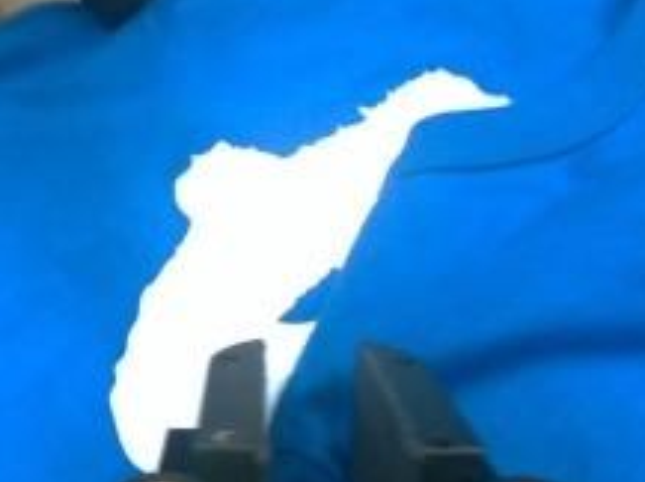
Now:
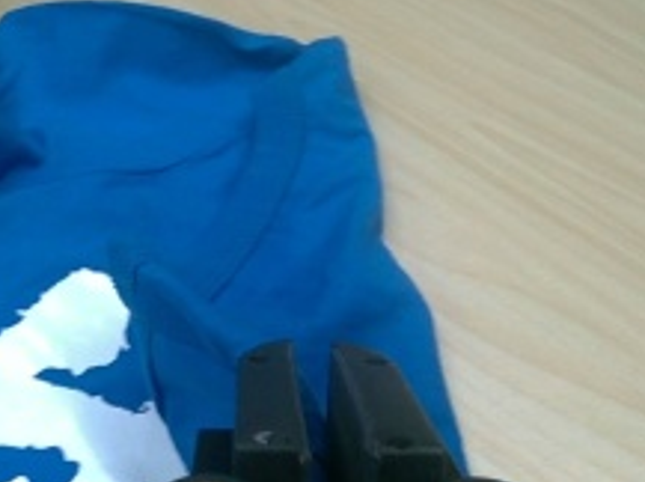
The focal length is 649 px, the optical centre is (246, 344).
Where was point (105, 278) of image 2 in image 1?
[469, 85]
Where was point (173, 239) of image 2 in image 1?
[554, 55]
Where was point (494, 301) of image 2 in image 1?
out of view
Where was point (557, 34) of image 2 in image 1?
out of view
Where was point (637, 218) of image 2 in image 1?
out of view
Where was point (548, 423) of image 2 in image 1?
out of view
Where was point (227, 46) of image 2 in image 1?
out of view
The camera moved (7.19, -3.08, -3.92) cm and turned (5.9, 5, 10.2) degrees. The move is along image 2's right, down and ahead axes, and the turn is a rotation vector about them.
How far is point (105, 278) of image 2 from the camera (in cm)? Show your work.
In image 1: (469, 85)
Lens distortion: small
With the camera's turn undone = (469, 85) rotated by (-5.9, -5, -10.2) degrees = (360, 136)
Disparity in x = 360 - 105 = 255 px
Pixels from centre = 360 - 246 = 114 px
Depth = (focal length * move right - pixels from centre * move ahead) / disparity = (649 * 7.19 - 114 * (-3.92)) / 255 = (4666.31 - (-446.88)) / 255 = 5113.19 / 255 = 20.1 cm
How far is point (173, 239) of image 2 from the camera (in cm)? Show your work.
In image 1: (554, 55)
Lens distortion: small
With the camera's turn undone = (554, 55) rotated by (-5.9, -5, -10.2) degrees = (431, 99)
Disparity in x = 431 - 173 = 258 px
Pixels from centre = 431 - 246 = 185 px
Depth = (focal length * move right - pixels from centre * move ahead) / disparity = (649 * 7.19 - 185 * (-3.92)) / 258 = (4666.31 - (-725.2)) / 258 = 5391.51 / 258 = 20.9 cm
